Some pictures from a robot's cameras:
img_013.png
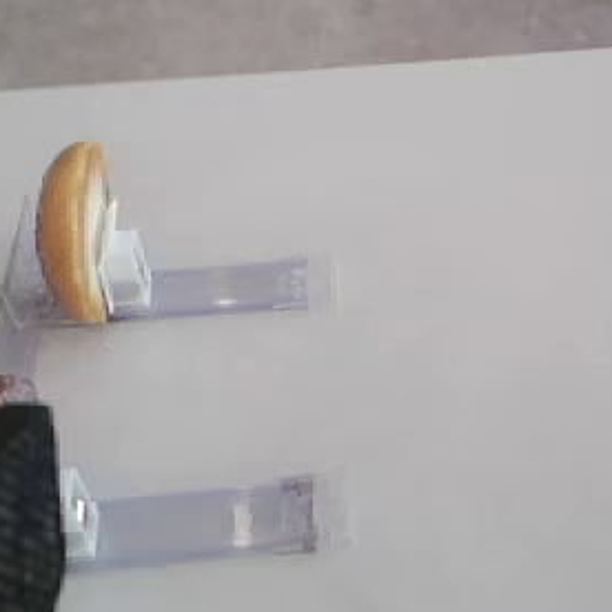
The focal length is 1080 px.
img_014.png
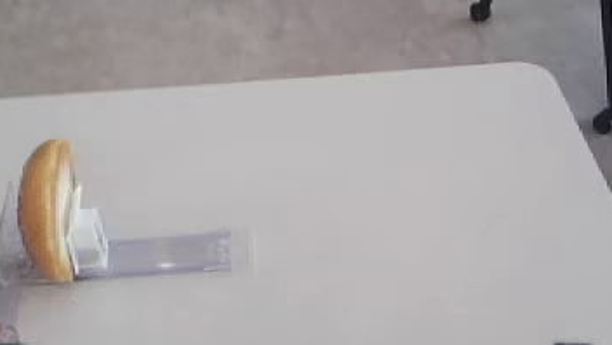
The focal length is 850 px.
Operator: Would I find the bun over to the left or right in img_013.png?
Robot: left
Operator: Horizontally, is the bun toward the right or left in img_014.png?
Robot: left
